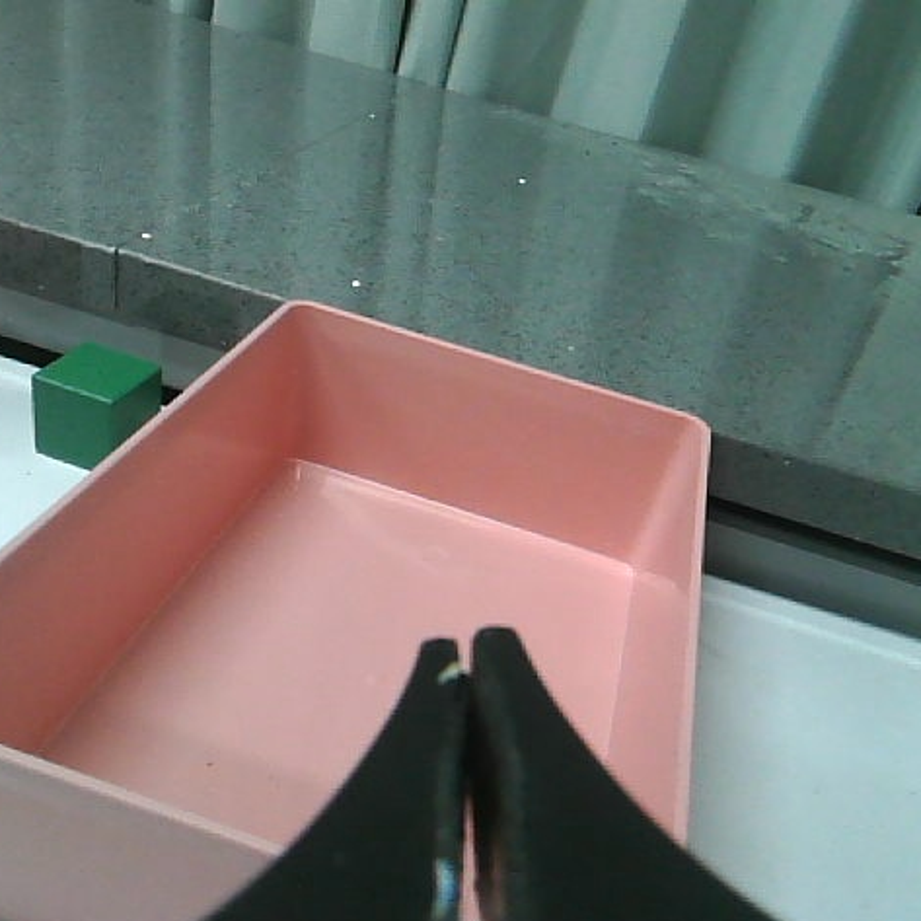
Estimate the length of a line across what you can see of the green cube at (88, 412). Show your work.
Physical size ≈ 6.6 cm
Edges: (72, 462), (110, 349)
Size in pixels = sqrt((110 - 72)^2 + (462 - 349)^2) = 119 px
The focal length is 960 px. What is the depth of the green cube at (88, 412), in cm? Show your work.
Depth = focal length * physical size / size in pixels = 960 * 6.6 / 119 = 53.2 cm
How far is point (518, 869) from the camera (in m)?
0.069
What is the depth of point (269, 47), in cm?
103.9
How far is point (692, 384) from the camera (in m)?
0.562
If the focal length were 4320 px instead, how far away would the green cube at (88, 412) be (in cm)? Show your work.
Depth = focal length * physical size / size in pixels = 4320 * 6.6 / 119 = 239.6 cm
